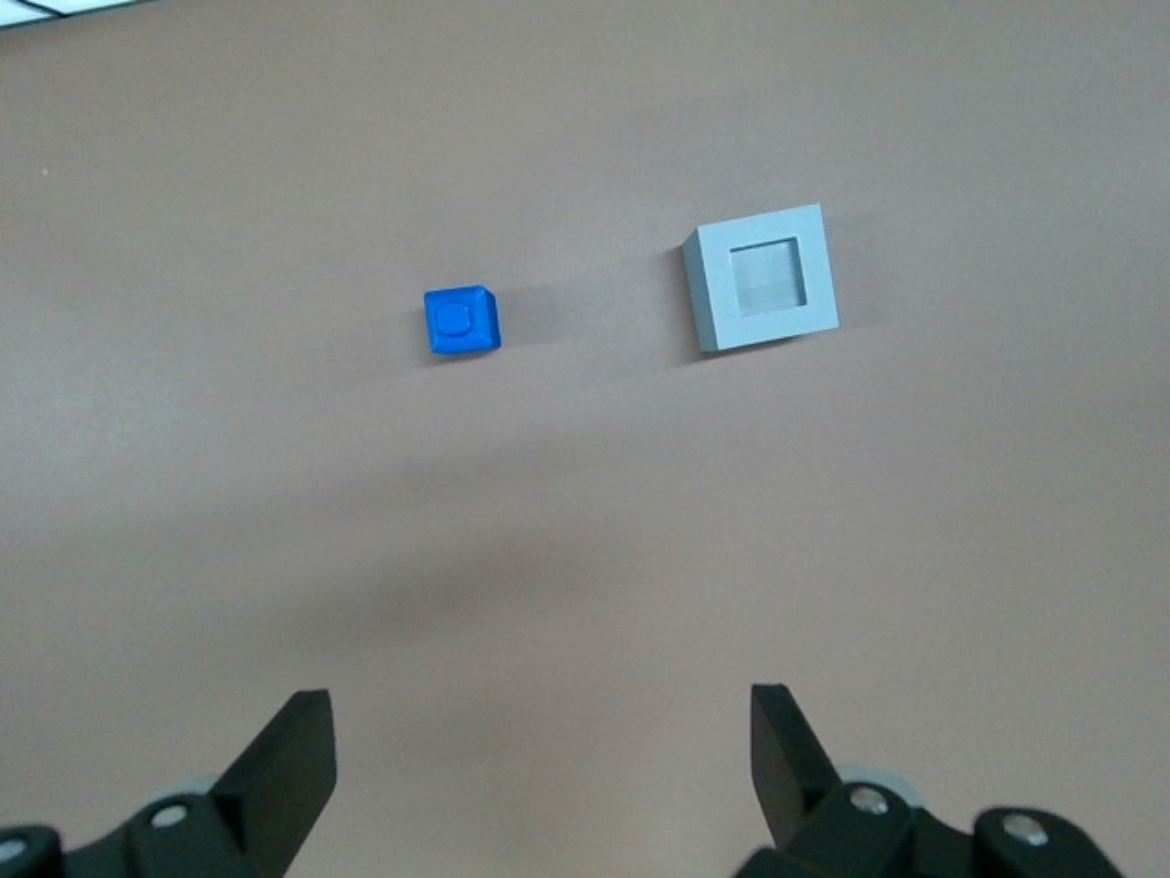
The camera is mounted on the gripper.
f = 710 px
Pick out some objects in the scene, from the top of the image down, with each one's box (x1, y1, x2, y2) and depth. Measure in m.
- light blue square block: [682, 205, 839, 351]; 0.517 m
- blue cube: [424, 285, 501, 355]; 0.509 m

